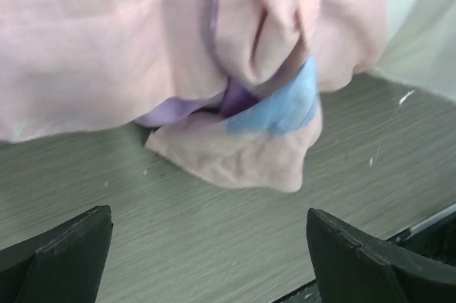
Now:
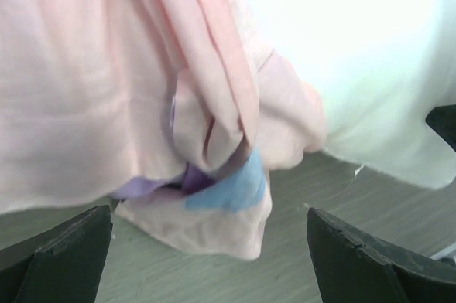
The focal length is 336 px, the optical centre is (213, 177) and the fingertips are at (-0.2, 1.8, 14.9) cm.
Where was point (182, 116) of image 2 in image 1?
[227, 12]
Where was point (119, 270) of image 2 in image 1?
[153, 206]
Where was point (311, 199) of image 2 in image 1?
[351, 130]
